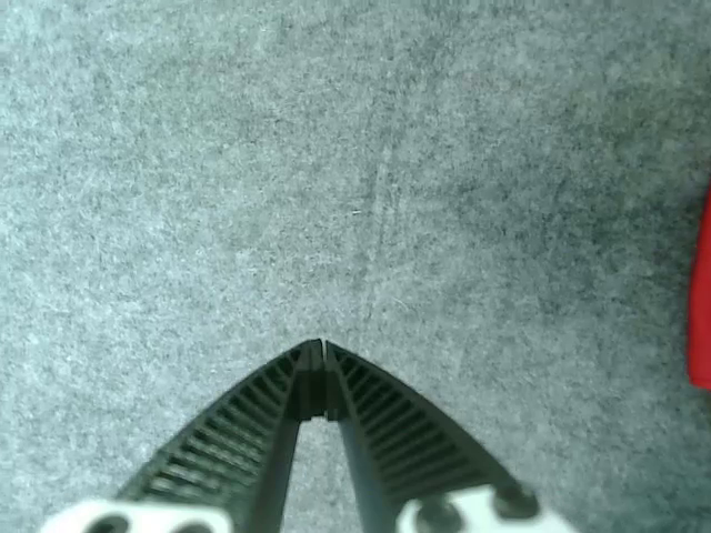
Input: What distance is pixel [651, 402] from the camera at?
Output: The depth is 214 mm.
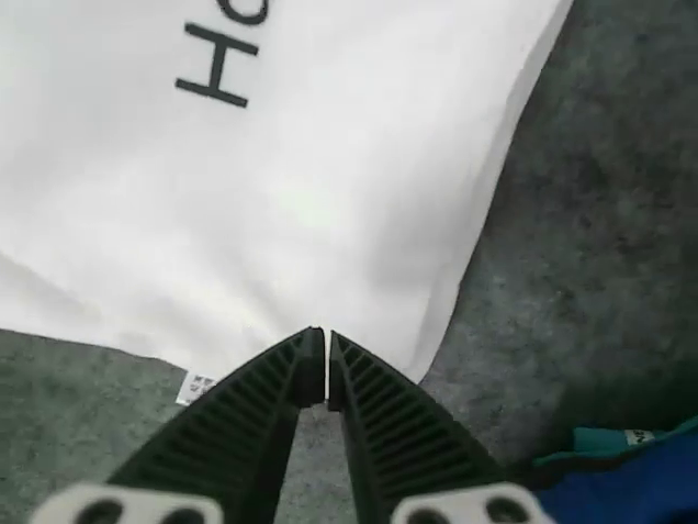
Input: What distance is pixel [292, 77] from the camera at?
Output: The depth is 152 mm.
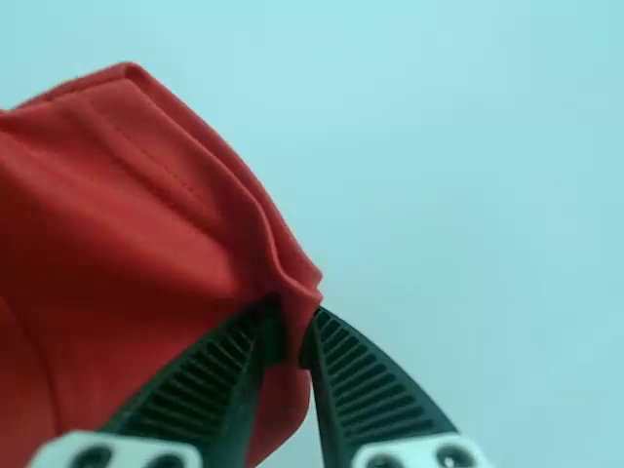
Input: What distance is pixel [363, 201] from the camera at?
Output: The depth is 320 mm.
